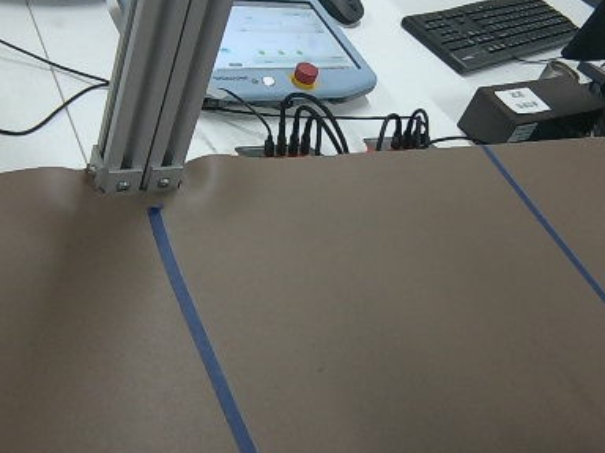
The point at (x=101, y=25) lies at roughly 90.5 centimetres from the camera.
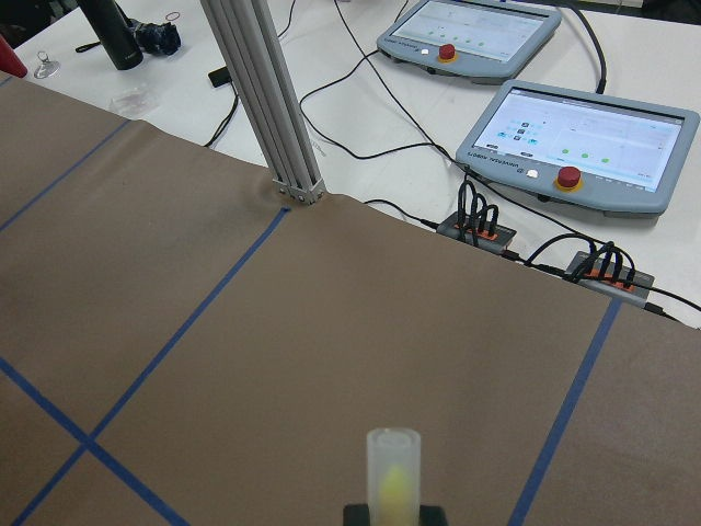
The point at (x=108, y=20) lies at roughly 110.6 centimetres from the camera.
